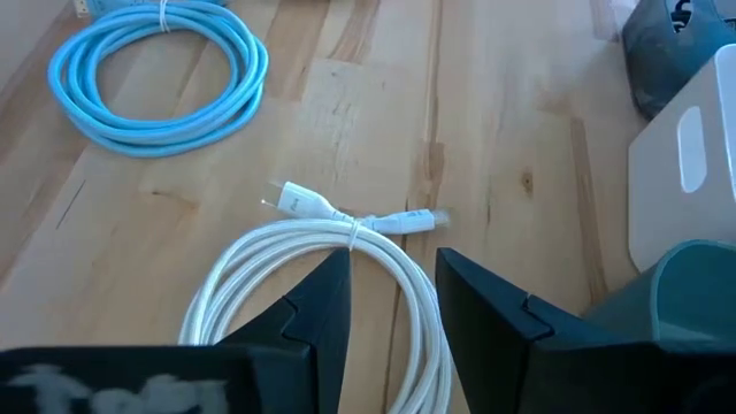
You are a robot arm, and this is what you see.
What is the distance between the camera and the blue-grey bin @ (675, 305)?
Depth: 205 millimetres.
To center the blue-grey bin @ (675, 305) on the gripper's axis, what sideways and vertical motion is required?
161 millimetres right and 68 millimetres down to line up with the blue-grey bin @ (675, 305).
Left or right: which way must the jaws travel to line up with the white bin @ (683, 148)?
For the white bin @ (683, 148), it's right.
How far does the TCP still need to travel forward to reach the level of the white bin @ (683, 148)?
Approx. 118 millimetres.
